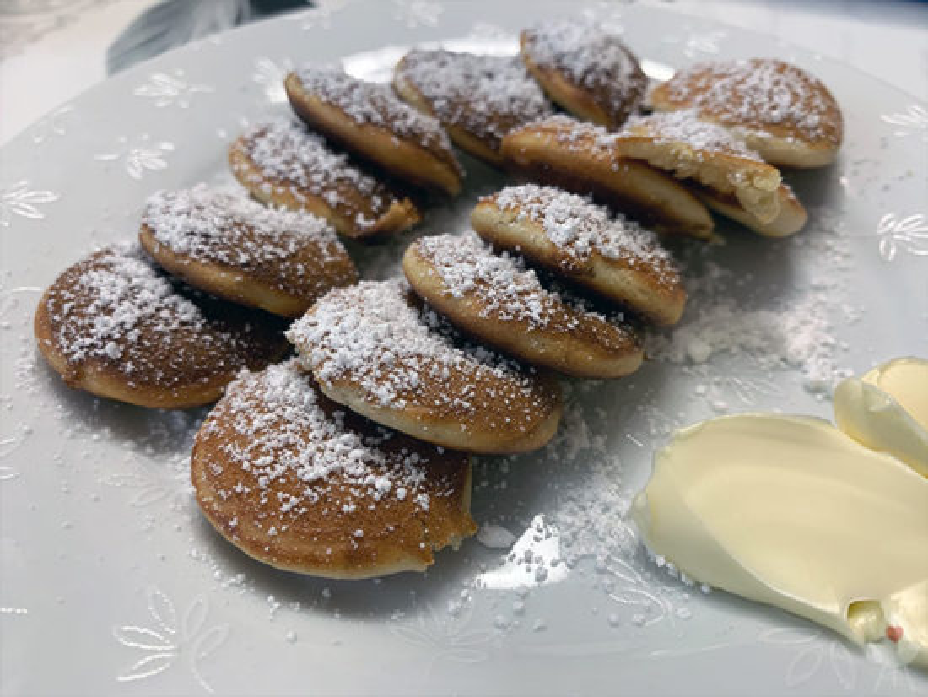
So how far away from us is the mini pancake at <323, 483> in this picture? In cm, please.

20.4 cm.

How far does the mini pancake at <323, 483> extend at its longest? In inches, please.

1.9 in.

